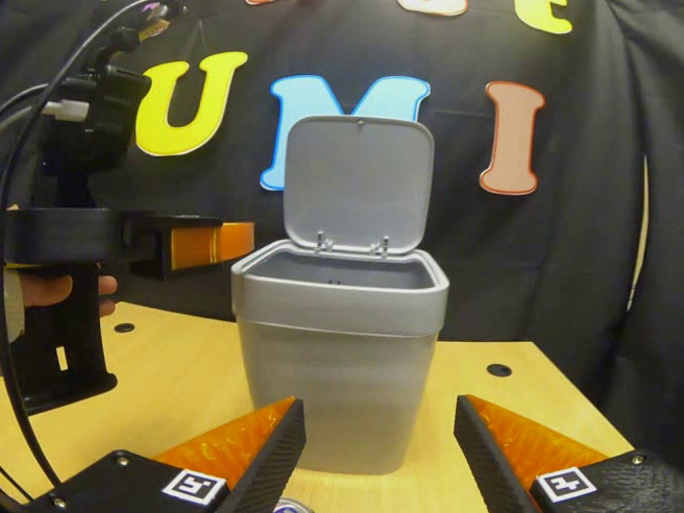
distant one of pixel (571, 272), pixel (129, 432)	pixel (571, 272)
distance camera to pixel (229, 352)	0.576m
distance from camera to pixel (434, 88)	0.608m
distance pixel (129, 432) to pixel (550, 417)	0.624m
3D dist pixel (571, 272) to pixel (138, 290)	1.098m
